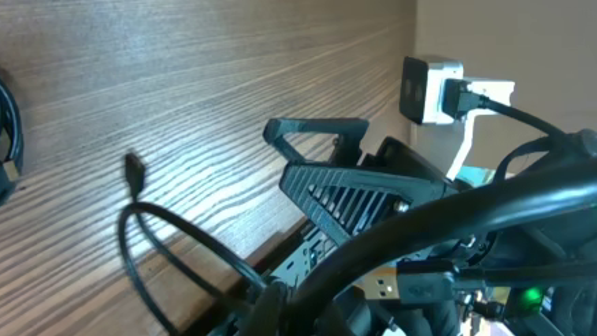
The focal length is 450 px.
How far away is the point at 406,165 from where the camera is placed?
26.1 centimetres

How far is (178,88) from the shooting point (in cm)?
39.1

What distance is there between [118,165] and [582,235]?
0.33 meters

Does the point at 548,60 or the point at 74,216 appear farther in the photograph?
the point at 548,60

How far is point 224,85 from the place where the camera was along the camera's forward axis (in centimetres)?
44.0

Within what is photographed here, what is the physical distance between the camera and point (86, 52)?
31.6 centimetres

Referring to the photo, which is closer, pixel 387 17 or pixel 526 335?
pixel 526 335

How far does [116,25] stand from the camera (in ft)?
1.08

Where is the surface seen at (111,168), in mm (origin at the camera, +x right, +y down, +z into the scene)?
(-149, 0, 354)

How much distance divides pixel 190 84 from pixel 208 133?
0.06m

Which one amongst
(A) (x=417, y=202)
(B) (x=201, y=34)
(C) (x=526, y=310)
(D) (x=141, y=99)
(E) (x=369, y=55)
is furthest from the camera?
(E) (x=369, y=55)

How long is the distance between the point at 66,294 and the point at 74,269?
0.02 metres

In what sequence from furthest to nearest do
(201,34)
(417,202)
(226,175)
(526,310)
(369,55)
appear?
(369,55) > (226,175) > (201,34) > (526,310) > (417,202)

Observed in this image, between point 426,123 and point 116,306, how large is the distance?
302 mm

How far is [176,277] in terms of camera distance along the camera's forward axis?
442 millimetres

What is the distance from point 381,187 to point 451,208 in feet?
0.54

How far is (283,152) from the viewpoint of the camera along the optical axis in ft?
1.11

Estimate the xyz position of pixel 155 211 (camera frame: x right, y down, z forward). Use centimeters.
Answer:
(-12.9, 3.8, 40.1)

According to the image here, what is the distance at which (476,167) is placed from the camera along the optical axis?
87.6 centimetres

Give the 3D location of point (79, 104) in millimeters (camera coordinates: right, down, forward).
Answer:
(-159, -46, 320)

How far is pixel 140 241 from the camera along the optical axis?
0.39 meters

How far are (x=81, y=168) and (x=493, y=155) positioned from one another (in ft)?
2.46

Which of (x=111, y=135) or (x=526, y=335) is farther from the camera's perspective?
(x=111, y=135)
